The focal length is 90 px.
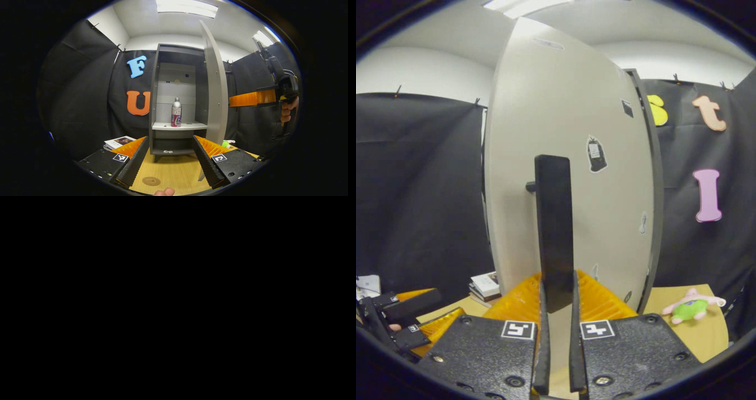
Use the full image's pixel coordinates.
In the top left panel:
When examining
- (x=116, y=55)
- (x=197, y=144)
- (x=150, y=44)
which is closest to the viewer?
(x=197, y=144)

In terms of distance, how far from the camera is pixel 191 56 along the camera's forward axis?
1.876ft

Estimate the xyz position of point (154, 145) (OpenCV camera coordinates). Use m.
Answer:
(-0.136, 0.379, 0.530)

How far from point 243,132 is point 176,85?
1089 mm

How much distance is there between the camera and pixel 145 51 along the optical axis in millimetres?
1031

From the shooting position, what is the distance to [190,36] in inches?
54.90

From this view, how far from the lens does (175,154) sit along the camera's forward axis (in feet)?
1.41

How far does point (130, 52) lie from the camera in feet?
3.21

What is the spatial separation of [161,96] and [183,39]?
151.6 centimetres

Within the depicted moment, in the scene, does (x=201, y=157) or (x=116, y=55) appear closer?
(x=201, y=157)

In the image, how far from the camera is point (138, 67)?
37.74 inches

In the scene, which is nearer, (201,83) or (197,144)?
(197,144)

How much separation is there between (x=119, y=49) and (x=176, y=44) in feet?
3.09

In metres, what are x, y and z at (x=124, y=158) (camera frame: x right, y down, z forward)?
(-0.054, 0.075, 0.063)

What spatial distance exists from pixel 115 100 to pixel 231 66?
1.66 meters

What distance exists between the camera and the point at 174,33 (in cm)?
137.3

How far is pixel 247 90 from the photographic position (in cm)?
79.8
